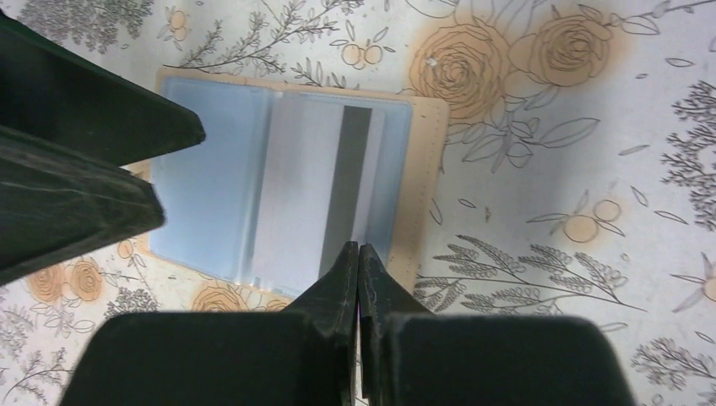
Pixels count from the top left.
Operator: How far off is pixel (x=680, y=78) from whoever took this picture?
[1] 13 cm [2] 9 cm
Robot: 1
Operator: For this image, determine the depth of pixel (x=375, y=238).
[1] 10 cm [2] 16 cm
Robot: 2
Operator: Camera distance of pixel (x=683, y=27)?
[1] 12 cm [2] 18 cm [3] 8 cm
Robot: 1
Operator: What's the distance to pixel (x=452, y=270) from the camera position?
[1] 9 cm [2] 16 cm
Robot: 2
